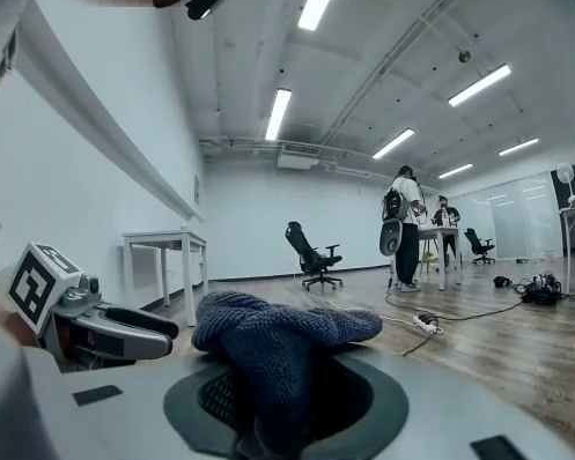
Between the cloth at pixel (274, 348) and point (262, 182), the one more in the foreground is the cloth at pixel (274, 348).
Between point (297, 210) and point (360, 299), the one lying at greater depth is point (297, 210).
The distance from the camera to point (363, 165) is 4.77 meters.
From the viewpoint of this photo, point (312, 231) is 4.30 meters away.
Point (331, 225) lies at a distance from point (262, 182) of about 2.06 meters.
